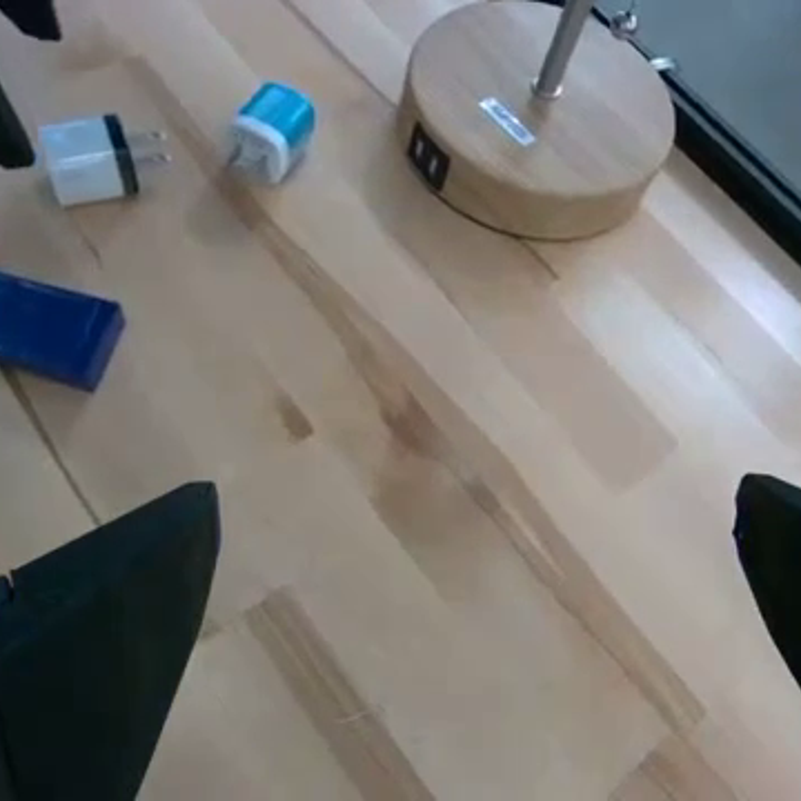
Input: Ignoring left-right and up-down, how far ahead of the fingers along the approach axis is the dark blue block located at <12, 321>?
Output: ~17 cm
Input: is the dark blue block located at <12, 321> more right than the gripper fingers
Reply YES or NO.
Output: NO
